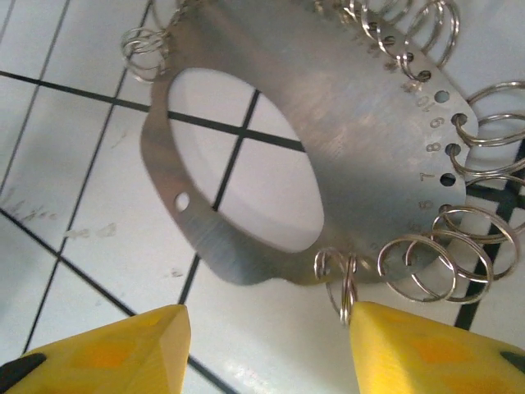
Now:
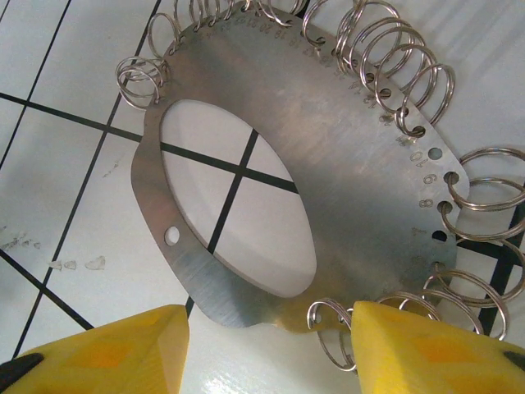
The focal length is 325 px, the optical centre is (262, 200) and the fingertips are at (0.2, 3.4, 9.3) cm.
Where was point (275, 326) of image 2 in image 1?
[283, 280]
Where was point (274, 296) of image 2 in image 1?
[282, 252]
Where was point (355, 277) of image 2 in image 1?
[362, 228]
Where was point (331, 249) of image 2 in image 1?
[338, 202]
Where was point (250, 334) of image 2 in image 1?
[259, 290]
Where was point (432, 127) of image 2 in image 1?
[438, 70]
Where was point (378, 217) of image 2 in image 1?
[384, 167]
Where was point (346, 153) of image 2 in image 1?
[351, 105]
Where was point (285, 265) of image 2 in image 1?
[291, 221]
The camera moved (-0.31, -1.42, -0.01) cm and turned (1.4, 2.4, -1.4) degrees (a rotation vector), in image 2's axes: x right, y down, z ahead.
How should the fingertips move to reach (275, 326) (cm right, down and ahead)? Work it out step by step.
In image 1: (283, 280)
Lens distortion: small
With the camera's turn undone = (283, 280) rotated by (-1.4, -2.4, 1.4) degrees = (267, 289)
Parallax in y = 289 - 326 = -37 px
Pixels from centre = 289 - 200 = 89 px
Depth = (focal length * move down - pixels from centre * move ahead) / parallax = (325 * (-1.42) - 89 * (-0.01)) / (-37) = (-461.5 - (-0.89)) / (-37) = -460.61 / (-37) = 12.4 cm
Right of the camera = (x - centre x) * depth / focal length = (275 - 262) * 12.4 / 325 = 0.5 cm
Down from the camera = (y - centre y) * depth / focal length = (326 - 200) * 12.4 / 325 = 4.8 cm
Offset = (right, down, depth) - fingertips = (0.5, 4.8, 12.4) - (0.2, 3.4, 9.3) = (0.3, 1.4, 3.1) cm
Would closing now pinch that exact spot? no
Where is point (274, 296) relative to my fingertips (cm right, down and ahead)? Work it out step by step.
In image 1: (282, 252)
Lens distortion: small
With the camera's turn undone = (282, 252) rotated by (-1.4, -2.4, 1.4) degrees = (267, 260)
Parallax in y = 260 - 296 = -36 px
Pixels from centre = 260 - 200 = 60 px
Depth = (focal length * move down - pixels from centre * move ahead) / parallax = (325 * (-1.42) - 60 * (-0.01)) / (-36) = (-461.5 - (-0.6)) / (-36) = -460.9 / (-36) = 12.8 cm
Right of the camera = (x - centre x) * depth / focal length = (274 - 262) * 12.8 / 325 = 0.5 cm
Down from the camera = (y - centre y) * depth / focal length = (296 - 200) * 12.8 / 325 = 3.8 cm
Offset = (right, down, depth) - fingertips = (0.5, 3.8, 12.8) - (0.2, 3.4, 9.3) = (0.3, 0.4, 3.5) cm
Would closing now pinch that exact spot? no
